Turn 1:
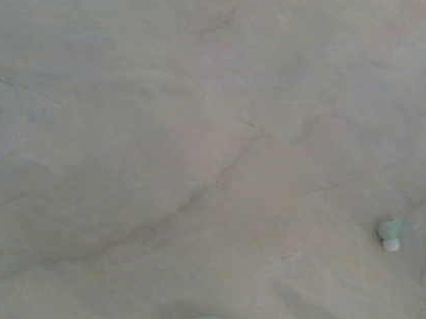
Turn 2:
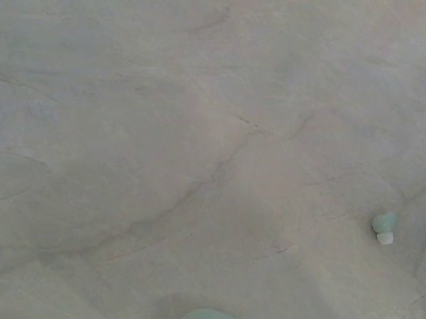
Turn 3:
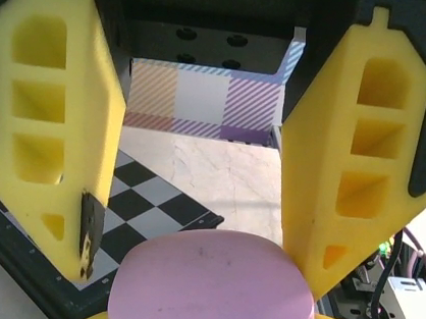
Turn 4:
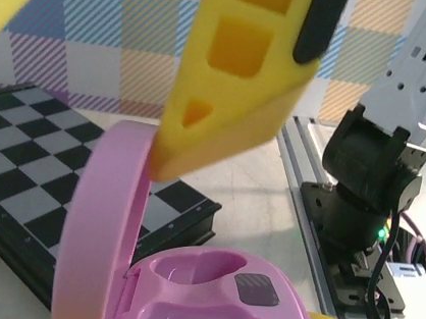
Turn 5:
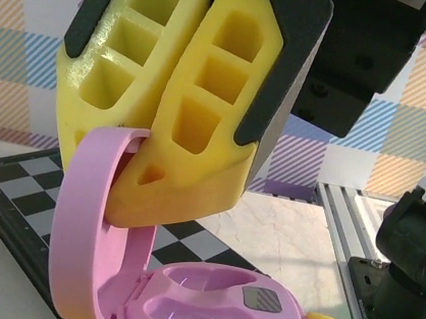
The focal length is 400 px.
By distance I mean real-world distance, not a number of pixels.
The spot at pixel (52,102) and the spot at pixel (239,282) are 68.8cm apart.
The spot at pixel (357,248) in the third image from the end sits 8.5cm from the camera.
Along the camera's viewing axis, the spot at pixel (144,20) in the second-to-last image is 63.5cm out.
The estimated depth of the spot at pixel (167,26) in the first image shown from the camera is 37.3cm.
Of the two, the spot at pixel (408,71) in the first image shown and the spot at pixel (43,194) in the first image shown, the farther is the spot at pixel (408,71) in the first image shown.
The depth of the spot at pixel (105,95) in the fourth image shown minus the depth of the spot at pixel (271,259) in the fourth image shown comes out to 28.8cm.
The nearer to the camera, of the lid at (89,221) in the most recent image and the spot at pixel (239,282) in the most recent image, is the lid at (89,221) in the most recent image.
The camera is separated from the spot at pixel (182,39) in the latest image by 9.5cm.
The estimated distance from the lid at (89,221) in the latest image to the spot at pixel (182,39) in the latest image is 5.1cm.
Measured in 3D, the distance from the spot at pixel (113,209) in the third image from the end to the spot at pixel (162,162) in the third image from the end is 17.3cm.
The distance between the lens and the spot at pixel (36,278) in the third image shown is 31.3cm.
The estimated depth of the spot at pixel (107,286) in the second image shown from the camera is 24.0cm.
